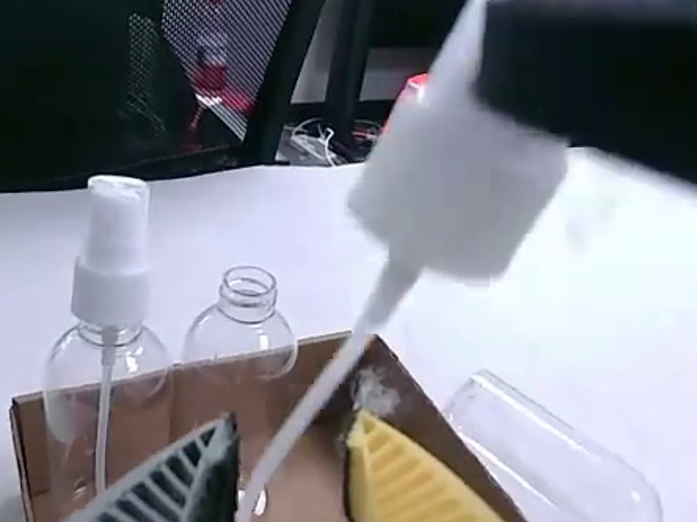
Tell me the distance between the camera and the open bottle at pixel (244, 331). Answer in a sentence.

The distance between the lens and the open bottle at pixel (244, 331) is 24.3cm.

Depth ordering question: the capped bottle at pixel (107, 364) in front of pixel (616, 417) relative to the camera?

Yep.

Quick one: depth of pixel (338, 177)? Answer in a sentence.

Pixel (338, 177) lies at roughly 57.8cm from the camera.

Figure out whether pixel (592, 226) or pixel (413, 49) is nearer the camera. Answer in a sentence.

From the camera's viewpoint, the closer of pixel (413, 49) and pixel (592, 226) is pixel (592, 226).

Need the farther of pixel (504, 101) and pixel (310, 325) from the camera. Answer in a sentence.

Comparing pixel (310, 325) and pixel (504, 101), the more distant object is pixel (310, 325).

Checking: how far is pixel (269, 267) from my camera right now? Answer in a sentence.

The distance between the lens and pixel (269, 267) is 45.1cm.

